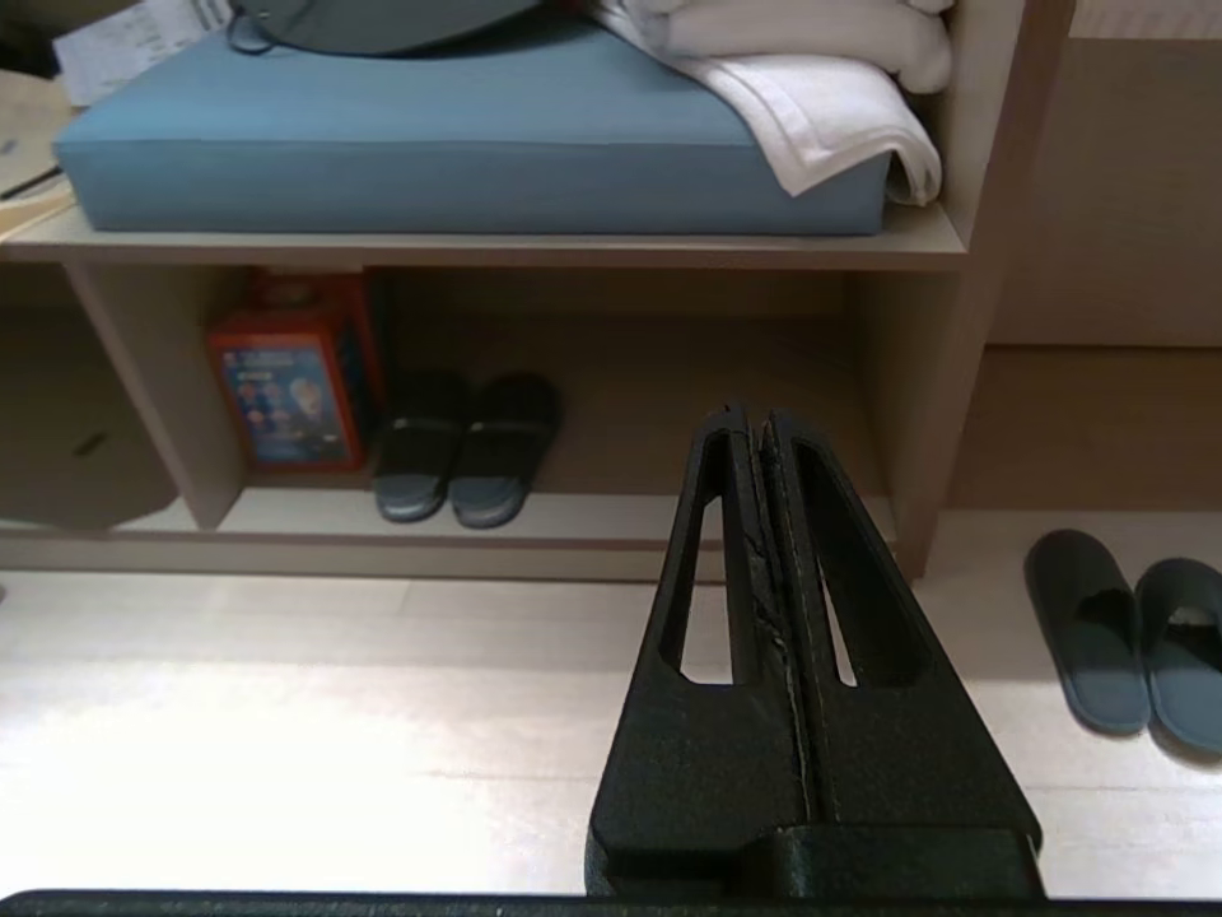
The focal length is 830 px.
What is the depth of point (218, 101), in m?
0.719
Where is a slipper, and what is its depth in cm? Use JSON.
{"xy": [1082, 600], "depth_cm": 90.8}
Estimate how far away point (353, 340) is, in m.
0.990
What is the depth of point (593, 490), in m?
0.990
